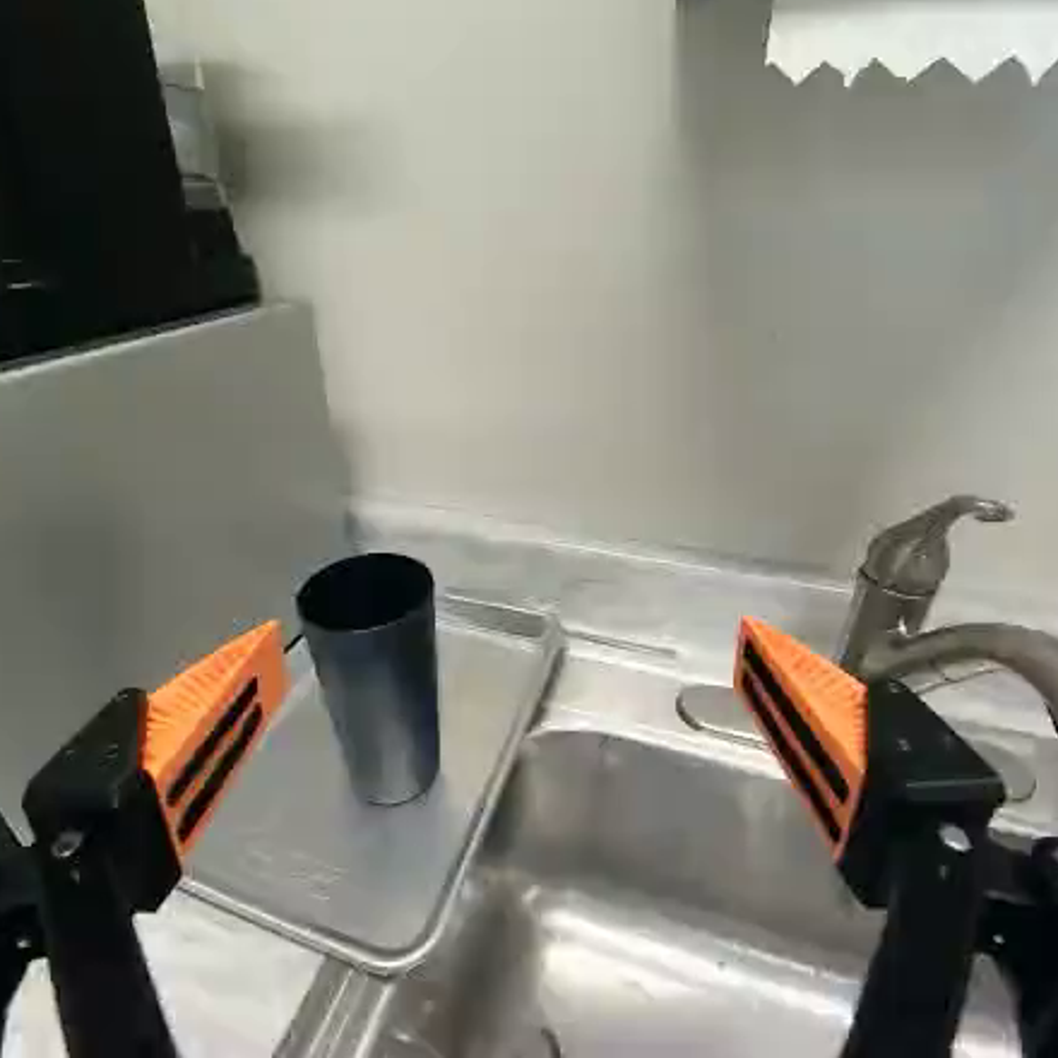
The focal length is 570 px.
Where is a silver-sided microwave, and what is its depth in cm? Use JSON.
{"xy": [78, 556], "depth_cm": 31.4}
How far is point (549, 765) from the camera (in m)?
0.478
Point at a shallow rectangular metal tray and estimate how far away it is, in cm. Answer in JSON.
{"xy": [280, 869], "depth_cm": 37.0}
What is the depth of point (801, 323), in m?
0.436
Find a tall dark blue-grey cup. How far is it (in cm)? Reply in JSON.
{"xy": [376, 679], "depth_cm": 35.2}
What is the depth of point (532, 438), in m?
0.549
